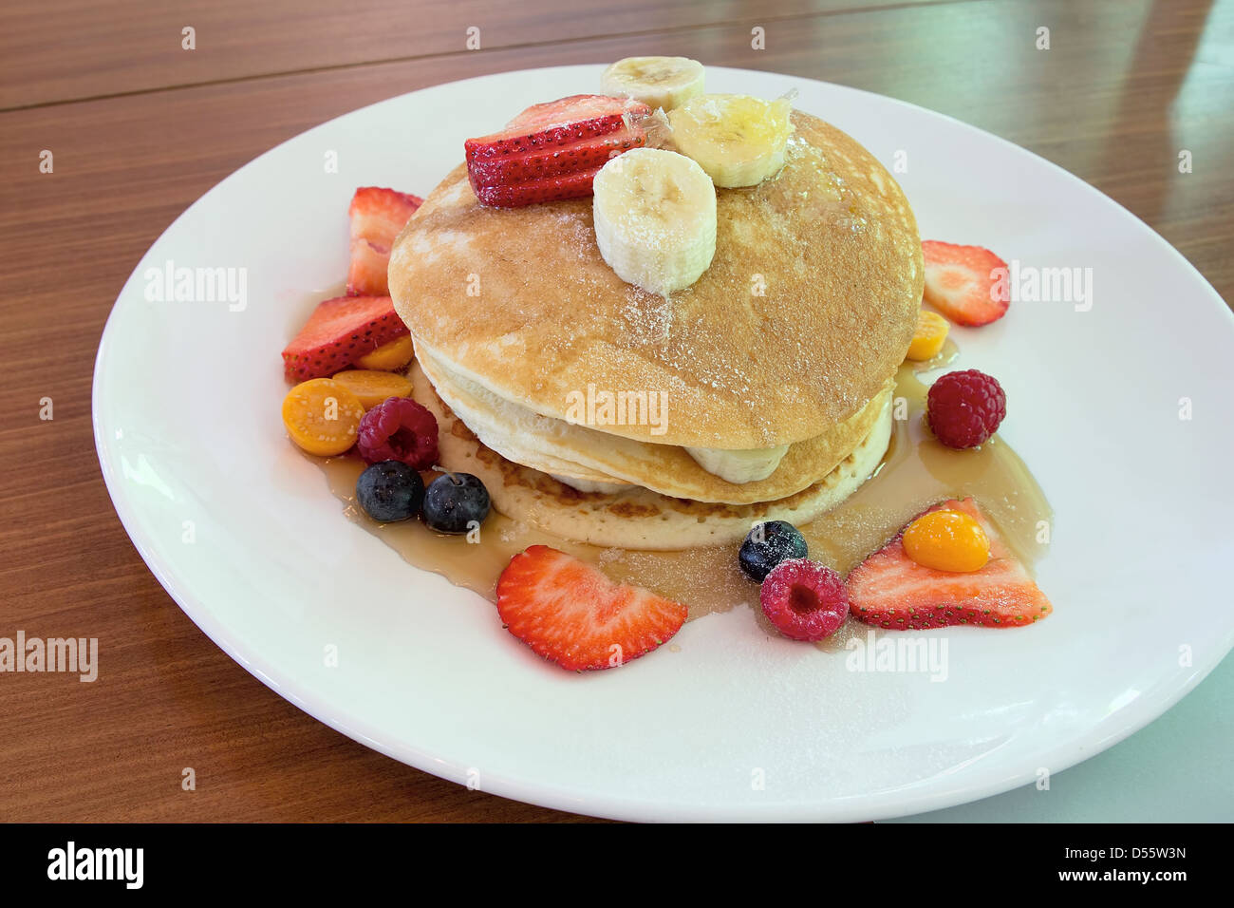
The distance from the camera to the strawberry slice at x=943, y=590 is 12.8 in.
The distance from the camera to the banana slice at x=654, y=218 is 12.6 in.
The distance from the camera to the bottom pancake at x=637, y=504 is 13.7 in.
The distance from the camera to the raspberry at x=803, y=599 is 12.5 in.
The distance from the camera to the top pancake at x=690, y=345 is 12.7 in.
